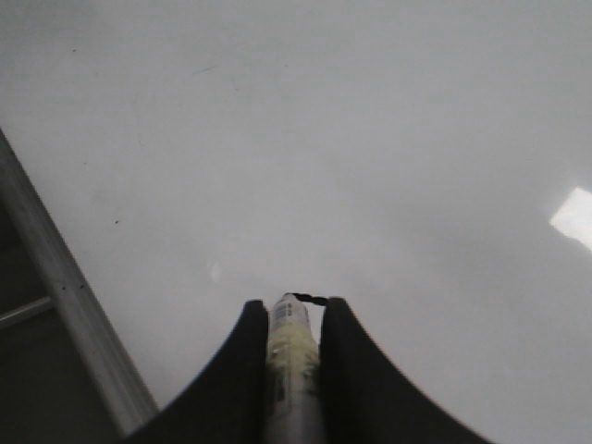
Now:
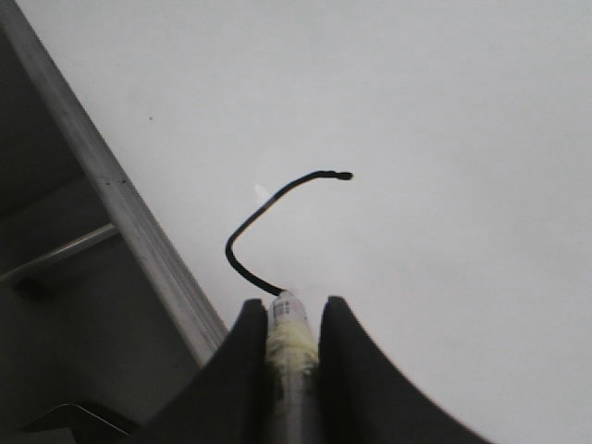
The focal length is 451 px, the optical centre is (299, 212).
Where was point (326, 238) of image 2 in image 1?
hidden
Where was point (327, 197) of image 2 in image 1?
hidden
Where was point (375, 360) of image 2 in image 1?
on the gripper
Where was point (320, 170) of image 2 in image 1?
hidden
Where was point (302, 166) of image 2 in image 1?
hidden
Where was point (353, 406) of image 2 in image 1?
on the gripper
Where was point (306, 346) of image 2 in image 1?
moved
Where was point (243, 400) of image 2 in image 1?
on the gripper
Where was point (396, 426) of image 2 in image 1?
on the gripper
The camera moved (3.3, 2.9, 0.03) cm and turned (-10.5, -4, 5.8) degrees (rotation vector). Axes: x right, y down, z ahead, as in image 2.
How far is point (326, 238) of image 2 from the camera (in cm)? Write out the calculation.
In image 1: hidden, so can't triangulate
Depth ~ 21.2 cm
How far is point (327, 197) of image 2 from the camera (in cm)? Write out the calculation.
In image 1: hidden, so can't triangulate
Depth ~ 22.1 cm
